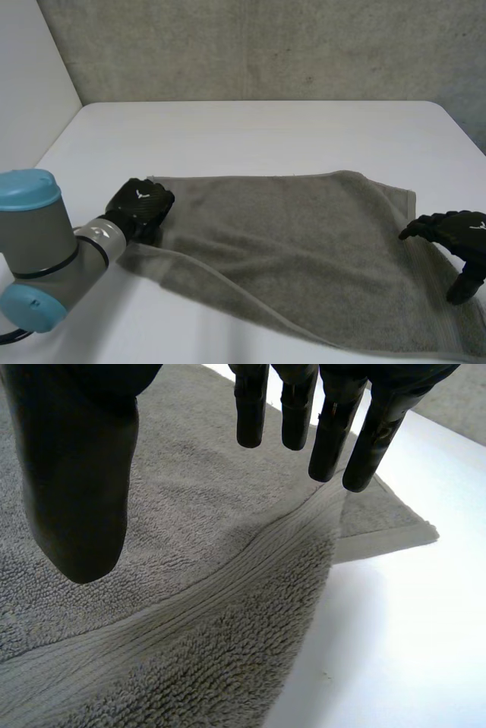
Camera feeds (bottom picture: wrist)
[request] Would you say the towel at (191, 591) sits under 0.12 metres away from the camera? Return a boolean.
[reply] false
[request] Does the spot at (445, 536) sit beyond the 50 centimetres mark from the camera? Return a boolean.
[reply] false
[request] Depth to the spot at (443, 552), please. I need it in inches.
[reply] 10.5 inches
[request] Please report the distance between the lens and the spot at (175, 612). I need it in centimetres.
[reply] 14.3 centimetres
